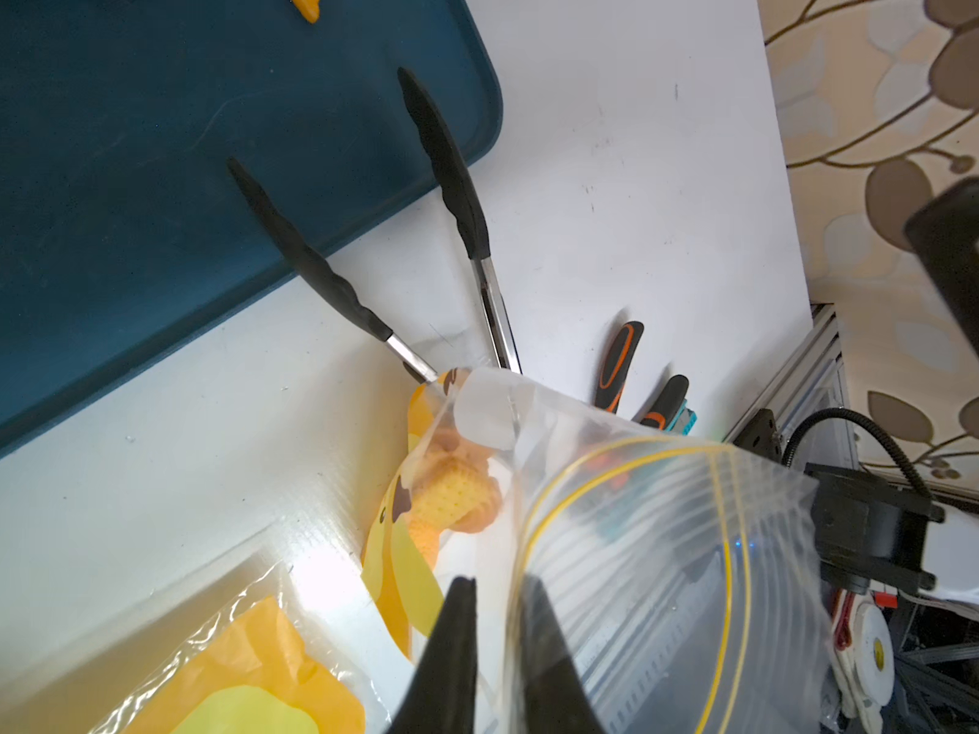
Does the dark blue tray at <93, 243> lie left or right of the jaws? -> Left.
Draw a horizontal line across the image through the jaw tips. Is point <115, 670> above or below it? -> Below.
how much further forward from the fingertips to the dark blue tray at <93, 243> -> 106 mm.
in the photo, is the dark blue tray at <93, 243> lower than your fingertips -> No.
